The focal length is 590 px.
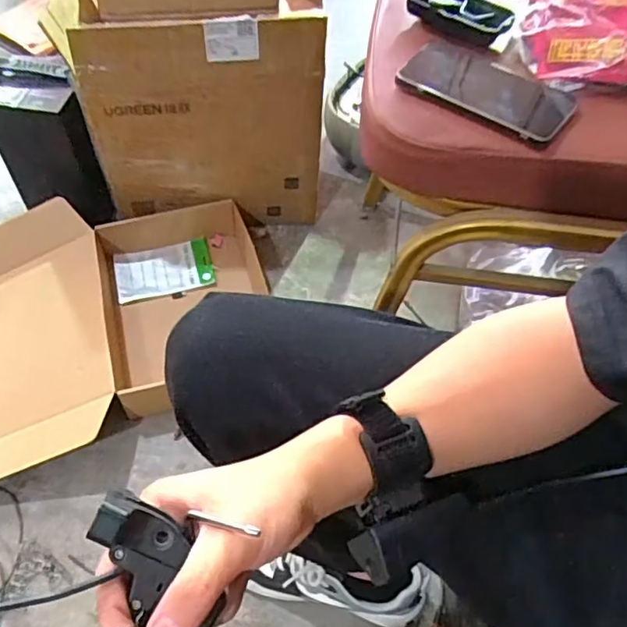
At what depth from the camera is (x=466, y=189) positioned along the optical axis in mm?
630

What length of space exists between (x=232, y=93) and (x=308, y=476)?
2.595 ft

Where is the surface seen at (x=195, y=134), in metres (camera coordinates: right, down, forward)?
(-0.203, -0.299, 0.999)

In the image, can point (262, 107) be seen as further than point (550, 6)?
Yes

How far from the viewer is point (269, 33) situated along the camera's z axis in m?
0.866

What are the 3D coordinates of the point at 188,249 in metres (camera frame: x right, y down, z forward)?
(-0.248, -0.122, 1.136)

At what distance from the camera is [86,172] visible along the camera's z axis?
3.375 ft

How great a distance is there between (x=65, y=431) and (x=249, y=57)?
614mm

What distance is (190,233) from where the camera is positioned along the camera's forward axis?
1.142 metres

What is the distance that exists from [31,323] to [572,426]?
36.01 inches

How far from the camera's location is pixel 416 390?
0.347 meters

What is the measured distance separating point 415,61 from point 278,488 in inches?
20.48

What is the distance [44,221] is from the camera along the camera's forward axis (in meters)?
1.046

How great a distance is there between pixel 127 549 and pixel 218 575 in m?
0.044

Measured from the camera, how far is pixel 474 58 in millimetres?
667

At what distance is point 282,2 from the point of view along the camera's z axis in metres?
0.932

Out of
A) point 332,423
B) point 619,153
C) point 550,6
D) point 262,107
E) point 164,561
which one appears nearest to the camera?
point 164,561

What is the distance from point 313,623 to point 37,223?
2.707 feet

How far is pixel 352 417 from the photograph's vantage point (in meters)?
0.327

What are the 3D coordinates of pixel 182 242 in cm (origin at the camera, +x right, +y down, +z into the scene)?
(-26.1, -13.8, 114.2)

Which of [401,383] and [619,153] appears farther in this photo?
[619,153]

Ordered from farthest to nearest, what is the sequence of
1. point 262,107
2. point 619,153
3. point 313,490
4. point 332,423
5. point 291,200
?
point 291,200 → point 262,107 → point 619,153 → point 332,423 → point 313,490
